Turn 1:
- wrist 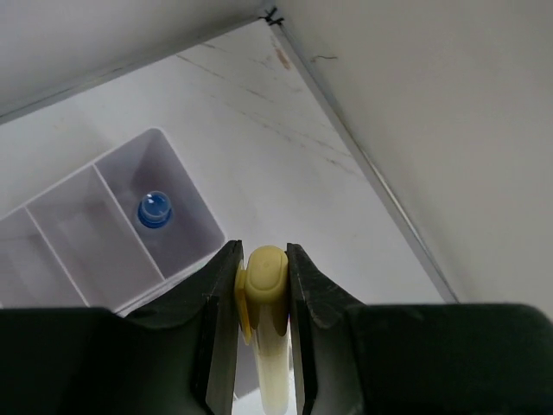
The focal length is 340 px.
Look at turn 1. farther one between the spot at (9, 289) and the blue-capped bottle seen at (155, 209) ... spot at (9, 289)
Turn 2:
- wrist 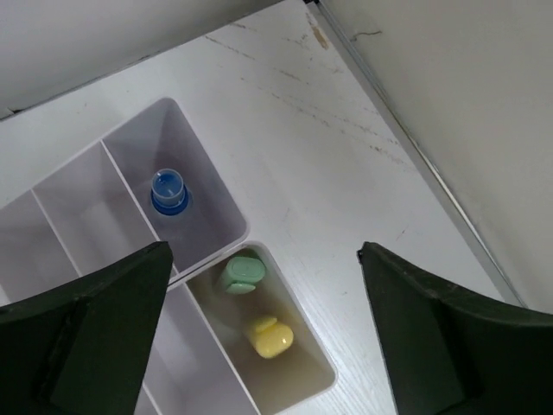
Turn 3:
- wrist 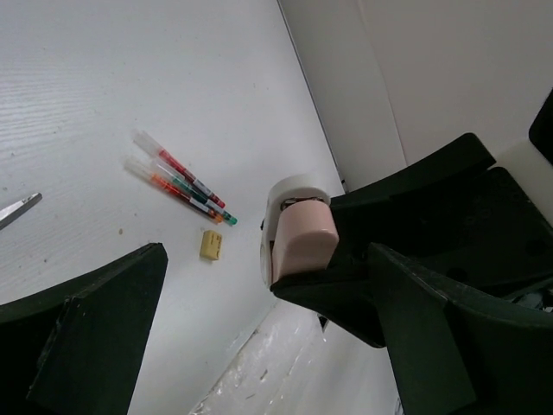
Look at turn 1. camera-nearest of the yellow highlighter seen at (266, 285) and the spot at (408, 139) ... yellow highlighter seen at (266, 285)
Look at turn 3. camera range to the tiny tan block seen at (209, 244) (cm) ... 41
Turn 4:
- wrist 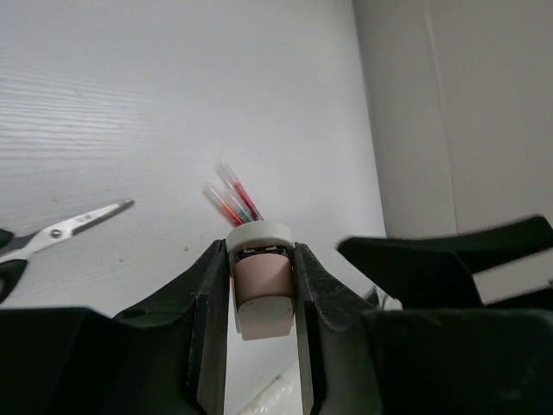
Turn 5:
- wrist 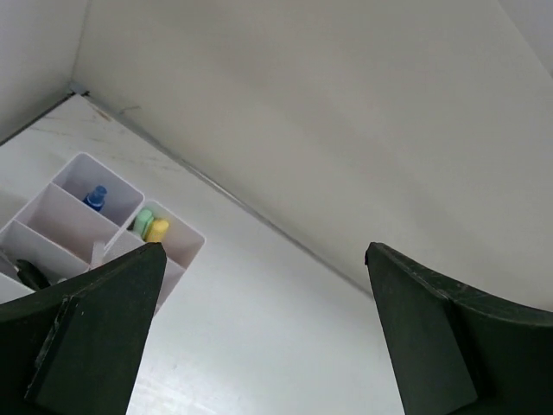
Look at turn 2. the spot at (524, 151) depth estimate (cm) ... 31
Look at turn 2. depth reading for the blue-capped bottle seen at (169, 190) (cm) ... 19
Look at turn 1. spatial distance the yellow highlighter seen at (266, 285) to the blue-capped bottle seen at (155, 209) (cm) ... 13
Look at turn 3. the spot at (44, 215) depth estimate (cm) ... 28
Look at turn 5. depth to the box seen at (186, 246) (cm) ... 48
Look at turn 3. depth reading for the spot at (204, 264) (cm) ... 41
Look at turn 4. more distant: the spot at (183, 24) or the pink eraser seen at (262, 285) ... spot at (183, 24)
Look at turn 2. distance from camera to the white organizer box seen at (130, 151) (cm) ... 24
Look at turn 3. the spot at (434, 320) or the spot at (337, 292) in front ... spot at (434, 320)
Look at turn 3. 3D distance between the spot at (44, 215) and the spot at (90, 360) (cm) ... 24
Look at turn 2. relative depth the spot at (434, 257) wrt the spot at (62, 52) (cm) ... 7
